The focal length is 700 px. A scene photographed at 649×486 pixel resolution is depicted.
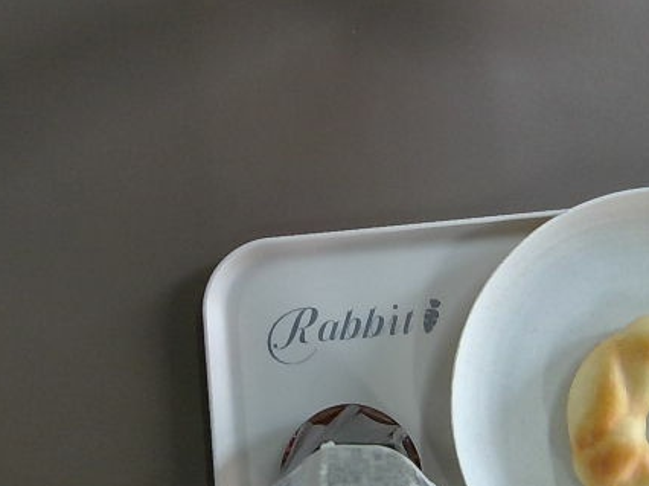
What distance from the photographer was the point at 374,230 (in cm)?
35.0

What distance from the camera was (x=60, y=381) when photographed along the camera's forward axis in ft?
1.168

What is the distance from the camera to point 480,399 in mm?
333

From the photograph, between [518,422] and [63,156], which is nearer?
[518,422]

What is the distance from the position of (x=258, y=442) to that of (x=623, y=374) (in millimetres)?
173

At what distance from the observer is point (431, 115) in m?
0.366

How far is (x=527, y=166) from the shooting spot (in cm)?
36.0

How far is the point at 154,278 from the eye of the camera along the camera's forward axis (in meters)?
0.361

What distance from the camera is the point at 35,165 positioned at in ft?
1.213

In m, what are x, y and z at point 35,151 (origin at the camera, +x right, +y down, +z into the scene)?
(-0.153, -0.049, 0.371)

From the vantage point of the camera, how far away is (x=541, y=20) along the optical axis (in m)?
0.369

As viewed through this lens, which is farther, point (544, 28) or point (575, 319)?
point (544, 28)

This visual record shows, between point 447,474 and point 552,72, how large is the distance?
0.209 metres

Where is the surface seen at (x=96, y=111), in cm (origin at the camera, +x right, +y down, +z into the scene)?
(-12.1, -7.0, 37.2)

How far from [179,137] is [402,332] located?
15.4 centimetres

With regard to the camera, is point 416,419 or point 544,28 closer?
point 416,419

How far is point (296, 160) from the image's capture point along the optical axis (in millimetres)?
365

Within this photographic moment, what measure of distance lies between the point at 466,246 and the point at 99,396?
0.201 meters

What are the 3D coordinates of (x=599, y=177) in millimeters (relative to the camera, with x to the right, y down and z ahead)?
(138, -33, 358)

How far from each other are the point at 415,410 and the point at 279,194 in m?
0.128

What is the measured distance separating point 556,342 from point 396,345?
7.6 centimetres
